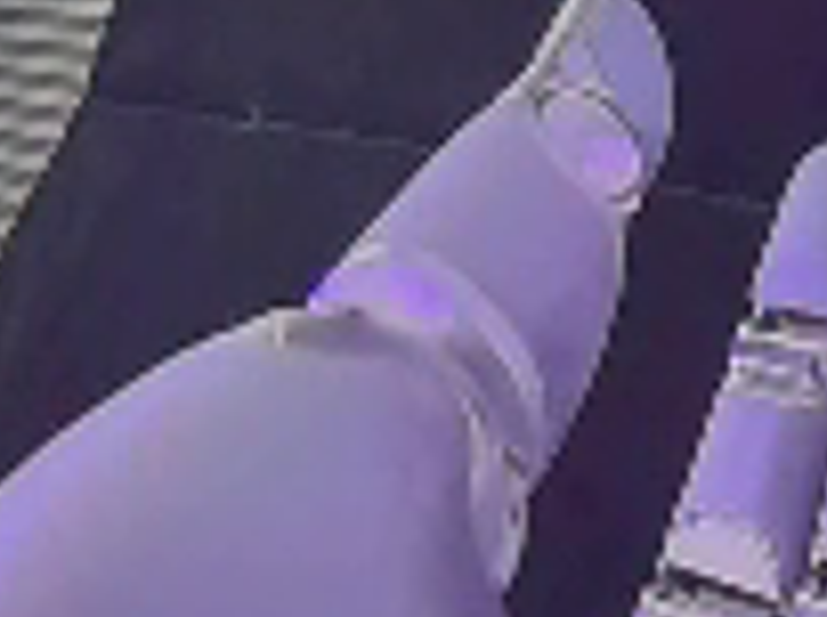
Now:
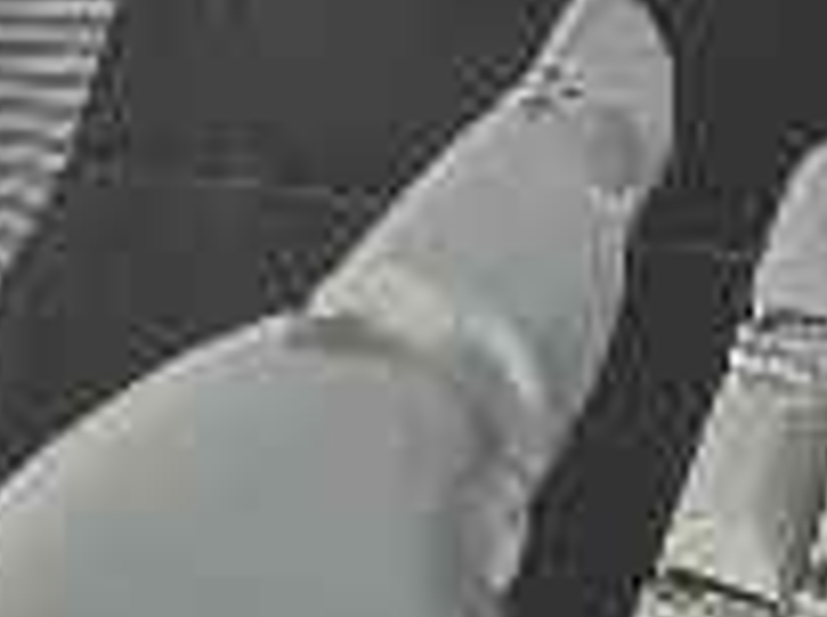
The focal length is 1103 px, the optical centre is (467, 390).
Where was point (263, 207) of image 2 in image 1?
[273, 148]
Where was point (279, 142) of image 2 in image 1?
[293, 84]
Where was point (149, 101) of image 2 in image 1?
[164, 42]
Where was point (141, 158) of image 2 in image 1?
[155, 98]
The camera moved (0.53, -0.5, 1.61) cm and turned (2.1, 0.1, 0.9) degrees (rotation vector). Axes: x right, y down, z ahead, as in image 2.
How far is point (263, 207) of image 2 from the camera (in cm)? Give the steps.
Match in image 1: (273, 148)
Lens distortion: too large to triangulate
Estimated depth ~ 101.0 cm
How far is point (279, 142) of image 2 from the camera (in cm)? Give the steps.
Match in image 1: (293, 84)
Lens distortion: too large to triangulate
Estimated depth ~ 102.4 cm
